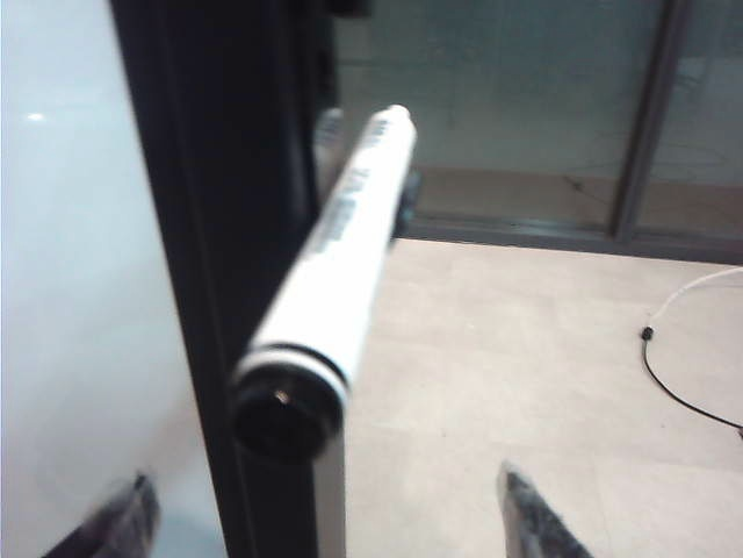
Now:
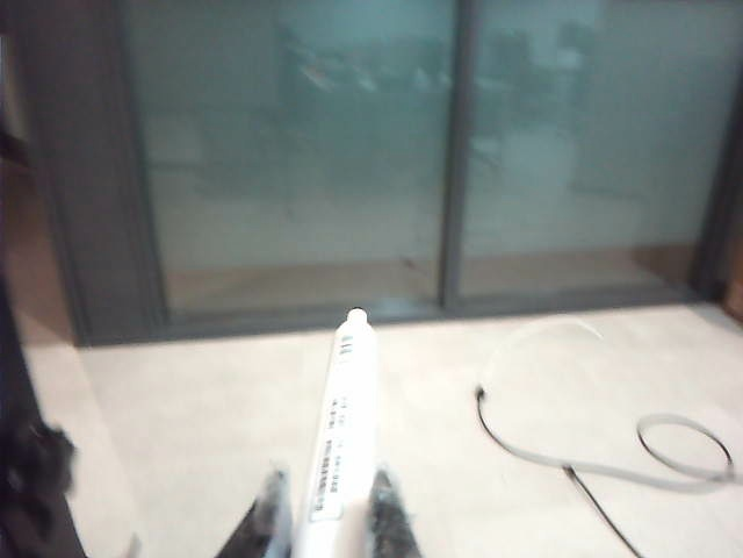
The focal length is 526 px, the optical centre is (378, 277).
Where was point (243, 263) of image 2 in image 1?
hidden
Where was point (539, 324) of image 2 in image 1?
[729, 273]
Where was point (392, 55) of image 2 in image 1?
out of view
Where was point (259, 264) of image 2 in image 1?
[421, 166]
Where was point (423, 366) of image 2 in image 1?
[581, 296]
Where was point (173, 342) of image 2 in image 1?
hidden
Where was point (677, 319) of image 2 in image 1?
out of view
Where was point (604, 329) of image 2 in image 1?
out of view
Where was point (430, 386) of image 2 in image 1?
[587, 317]
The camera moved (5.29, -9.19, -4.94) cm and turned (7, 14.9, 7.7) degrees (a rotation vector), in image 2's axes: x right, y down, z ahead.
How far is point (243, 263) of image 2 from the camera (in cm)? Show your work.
Match in image 1: hidden, so can't triangulate
Depth by eye ≈ 172.0 cm
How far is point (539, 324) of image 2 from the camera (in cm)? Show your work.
Match in image 1: (729, 273)
Lens distortion: small
Corrected for the turn = (729, 273) rotated by (-7, -14.9, -7.7) degrees = (559, 301)
Disparity in y = 301 - 324 = -23 px
Pixels from centre = 301 - 277 = 24 px
Depth = (focal length · move down - pixels from centre · move ahead) / disparity = (526 · (-9.19) - 24 · (-4.94)) / (-23) = (-4833.94 - (-118.56)) / (-23) = -4715.38 / (-23) = 205.0 cm
